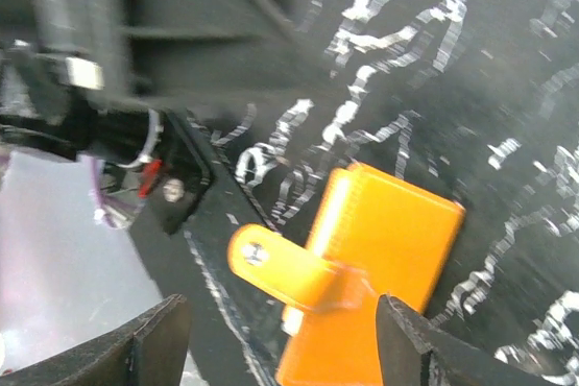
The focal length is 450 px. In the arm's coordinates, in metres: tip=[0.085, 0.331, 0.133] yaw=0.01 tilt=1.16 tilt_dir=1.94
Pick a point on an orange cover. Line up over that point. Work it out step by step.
Orange cover: at (384, 259)
Where the gripper would land: (427, 311)
Error right in the picture ≈ -0.003 m
Error up in the picture ≈ 0.024 m
Picture right, in the arm's axes = (cos(yaw), sin(yaw)) = (cos(0.01), sin(0.01)) = (1.000, 0.010)
Picture up, in the arm's axes = (-sin(yaw), cos(yaw)) = (-0.010, 1.000)
Move = error right · picture right + error up · picture up = -0.003 · (1.000, 0.010) + 0.024 · (-0.010, 1.000) = (-0.003, 0.024) m
Target = tip + move = (0.085, 0.331) + (-0.003, 0.024) = (0.082, 0.355) m
Length of the move = √((-0.003)² + 0.024²) = 0.024 m
Lined up before the move (within 0.02 m)? 0.024 ≥ 0.02, so no
